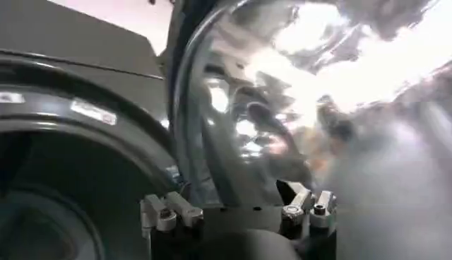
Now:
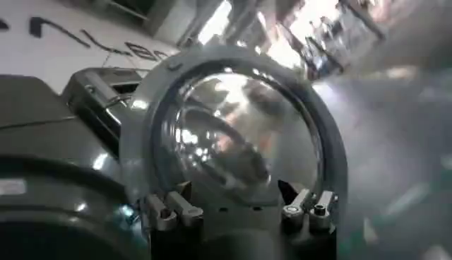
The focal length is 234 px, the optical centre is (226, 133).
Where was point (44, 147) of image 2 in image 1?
[135, 96]
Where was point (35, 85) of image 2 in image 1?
[142, 45]
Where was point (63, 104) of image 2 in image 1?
[156, 65]
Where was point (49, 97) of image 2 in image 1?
[148, 57]
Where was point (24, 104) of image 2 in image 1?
[131, 58]
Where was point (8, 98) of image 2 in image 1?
[122, 51]
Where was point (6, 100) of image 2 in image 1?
[120, 52]
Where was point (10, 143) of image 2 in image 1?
[115, 86]
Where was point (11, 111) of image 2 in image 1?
[121, 61]
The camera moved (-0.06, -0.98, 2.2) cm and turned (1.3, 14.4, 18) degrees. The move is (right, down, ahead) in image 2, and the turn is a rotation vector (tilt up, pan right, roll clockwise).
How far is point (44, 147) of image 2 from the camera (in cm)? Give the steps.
In image 1: (135, 96)
Lens distortion: small
Without the rotation = (135, 96) rotated by (-1.3, -14.4, -18) degrees = (52, 141)
Parallax in x = 52 − 44 = 8 px, too small to triangulate
Depth by eye ≈ 40.8 cm
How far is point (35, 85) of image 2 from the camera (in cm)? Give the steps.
In image 1: (142, 45)
Lens distortion: small
Without the rotation = (142, 45) rotated by (-1.3, -14.4, -18) degrees = (42, 83)
Parallax in x = 42 − 35 = 7 px, too small to triangulate
Depth by eye ≈ 50.6 cm
